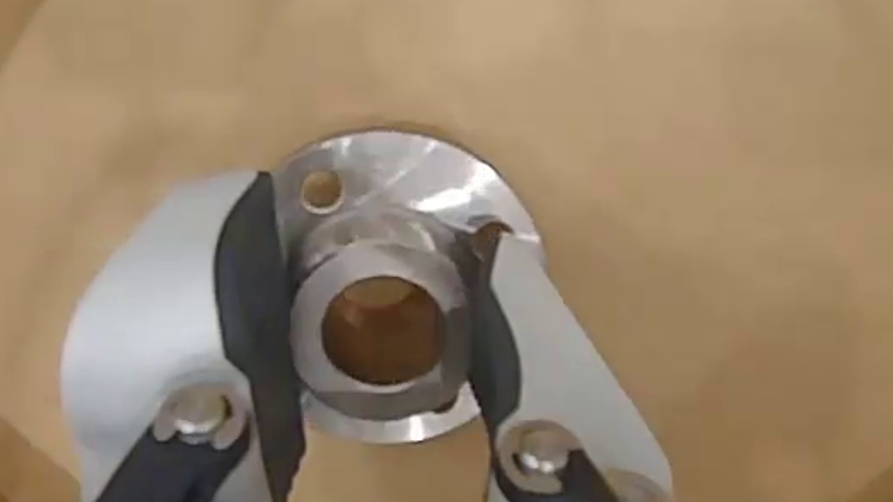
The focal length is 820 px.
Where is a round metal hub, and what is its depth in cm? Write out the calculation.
Position in the image: (379, 214)
Edge pixels: (398, 132), (431, 436)
Apparent span = √((431 - 398)² + (436 - 132)²) = 306 px
Physical span ≈ 5.3 cm
Distance from the camera = focal length · physical span / apparent span = 820 · 5.3 / 306 = 14.2 cm
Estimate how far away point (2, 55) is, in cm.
14.9
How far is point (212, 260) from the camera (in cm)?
10.6
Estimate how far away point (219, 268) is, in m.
0.11
